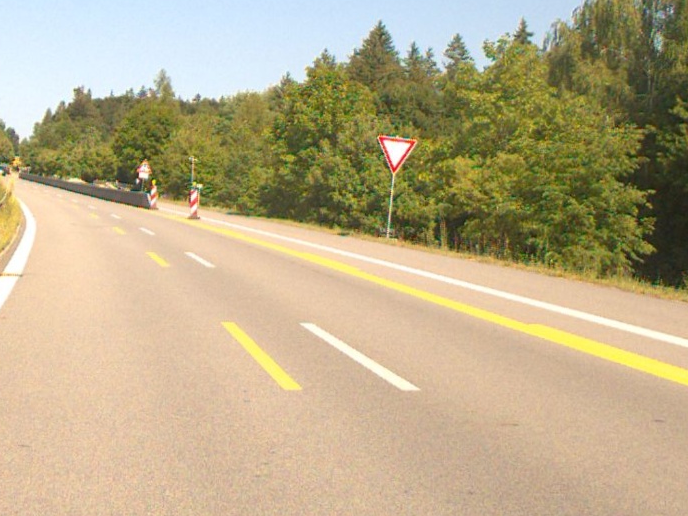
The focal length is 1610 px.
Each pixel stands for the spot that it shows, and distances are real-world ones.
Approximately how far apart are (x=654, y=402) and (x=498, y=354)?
3.16 metres

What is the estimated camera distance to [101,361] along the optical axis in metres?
13.6

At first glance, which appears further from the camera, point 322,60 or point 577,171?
point 322,60

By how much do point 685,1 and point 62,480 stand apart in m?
71.9

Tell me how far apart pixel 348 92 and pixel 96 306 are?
175 ft

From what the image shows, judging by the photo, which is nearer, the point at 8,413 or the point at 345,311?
the point at 8,413

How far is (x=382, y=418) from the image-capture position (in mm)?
10588

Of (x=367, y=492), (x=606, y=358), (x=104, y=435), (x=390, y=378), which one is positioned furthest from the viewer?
(x=606, y=358)

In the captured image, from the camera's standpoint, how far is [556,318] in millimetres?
18640

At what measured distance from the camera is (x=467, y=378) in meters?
12.9

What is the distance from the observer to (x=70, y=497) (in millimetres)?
7699

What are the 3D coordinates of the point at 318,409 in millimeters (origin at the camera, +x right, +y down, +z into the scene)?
(-178, 971, 10993)

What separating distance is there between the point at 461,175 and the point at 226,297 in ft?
84.2

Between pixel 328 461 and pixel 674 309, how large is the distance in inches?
498

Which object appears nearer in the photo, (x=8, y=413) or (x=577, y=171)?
(x=8, y=413)

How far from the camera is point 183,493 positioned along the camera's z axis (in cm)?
794

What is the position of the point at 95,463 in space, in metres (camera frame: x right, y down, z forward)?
(-1.34, 1.06, 8.68)

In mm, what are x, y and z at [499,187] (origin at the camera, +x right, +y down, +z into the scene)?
(4314, -1913, 46214)

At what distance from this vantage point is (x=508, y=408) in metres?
11.2

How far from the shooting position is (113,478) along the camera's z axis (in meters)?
8.27

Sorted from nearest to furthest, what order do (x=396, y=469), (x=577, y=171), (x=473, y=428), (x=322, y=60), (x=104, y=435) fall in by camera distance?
1. (x=396, y=469)
2. (x=104, y=435)
3. (x=473, y=428)
4. (x=577, y=171)
5. (x=322, y=60)

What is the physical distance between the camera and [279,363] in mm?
13755

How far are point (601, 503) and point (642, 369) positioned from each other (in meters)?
6.06
